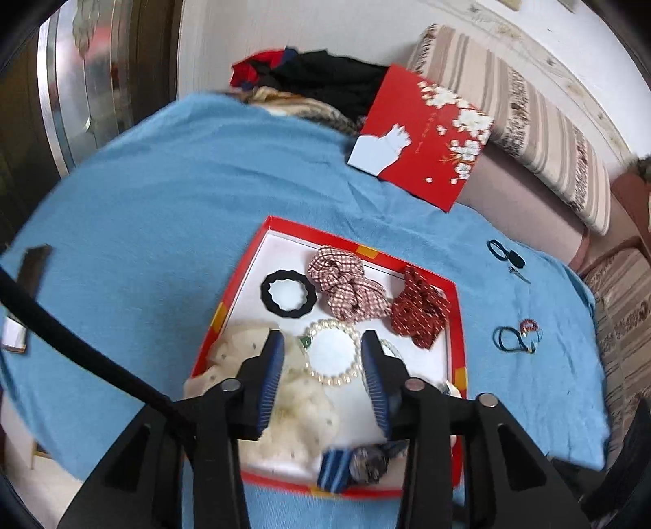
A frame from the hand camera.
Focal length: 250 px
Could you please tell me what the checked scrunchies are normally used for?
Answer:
They are normally used for tying back hair.
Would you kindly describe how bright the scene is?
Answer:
Brightly lit overall
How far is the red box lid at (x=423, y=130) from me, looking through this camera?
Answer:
0.389m
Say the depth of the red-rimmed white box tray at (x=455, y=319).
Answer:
0.282m
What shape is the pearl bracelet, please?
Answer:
The pearl bracelet is round, like a ring.
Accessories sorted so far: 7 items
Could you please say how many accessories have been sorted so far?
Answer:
7 items
